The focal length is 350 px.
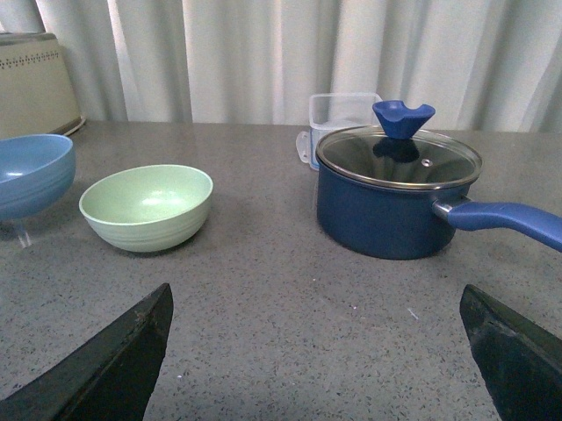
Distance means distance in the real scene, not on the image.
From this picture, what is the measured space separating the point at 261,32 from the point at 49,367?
2.140 ft

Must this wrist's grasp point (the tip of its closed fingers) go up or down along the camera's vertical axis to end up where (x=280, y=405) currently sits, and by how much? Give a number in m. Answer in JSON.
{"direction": "down", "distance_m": 0.105}

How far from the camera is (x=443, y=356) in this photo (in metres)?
0.263

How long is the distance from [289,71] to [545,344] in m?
0.703

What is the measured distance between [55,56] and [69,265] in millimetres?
529

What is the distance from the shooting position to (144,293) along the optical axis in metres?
0.319

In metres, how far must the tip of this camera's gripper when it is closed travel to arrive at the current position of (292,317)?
0.206

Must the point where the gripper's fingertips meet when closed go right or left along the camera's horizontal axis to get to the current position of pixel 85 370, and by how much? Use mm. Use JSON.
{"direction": "left", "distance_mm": 45}

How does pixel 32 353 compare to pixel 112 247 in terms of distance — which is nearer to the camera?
pixel 32 353

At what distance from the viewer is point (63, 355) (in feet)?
0.863

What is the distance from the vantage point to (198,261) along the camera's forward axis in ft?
1.176

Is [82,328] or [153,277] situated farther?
[153,277]

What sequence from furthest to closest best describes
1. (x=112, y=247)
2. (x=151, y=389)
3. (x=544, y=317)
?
(x=112, y=247), (x=544, y=317), (x=151, y=389)

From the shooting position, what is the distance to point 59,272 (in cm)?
34.4

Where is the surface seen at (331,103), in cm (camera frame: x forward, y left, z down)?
(72.2, -10.3, -23.1)

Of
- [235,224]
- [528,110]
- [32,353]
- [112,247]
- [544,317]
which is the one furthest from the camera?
[528,110]

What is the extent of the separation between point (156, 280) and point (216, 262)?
0.060m

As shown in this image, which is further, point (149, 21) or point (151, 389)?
point (149, 21)

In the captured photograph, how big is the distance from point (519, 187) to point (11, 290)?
640 millimetres

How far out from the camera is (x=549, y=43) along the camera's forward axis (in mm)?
639

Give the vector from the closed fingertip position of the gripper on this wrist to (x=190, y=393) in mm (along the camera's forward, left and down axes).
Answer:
(138, 70, 100)

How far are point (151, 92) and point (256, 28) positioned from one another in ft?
0.854

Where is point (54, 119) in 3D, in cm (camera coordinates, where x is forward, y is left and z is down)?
(67.4, 44.3, -18.5)

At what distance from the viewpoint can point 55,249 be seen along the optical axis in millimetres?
376

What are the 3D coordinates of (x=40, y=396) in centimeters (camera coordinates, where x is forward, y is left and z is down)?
(6.0, 4.2, 3.2)

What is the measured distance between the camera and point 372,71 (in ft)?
2.274

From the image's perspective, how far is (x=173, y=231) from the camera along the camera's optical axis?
1.110ft
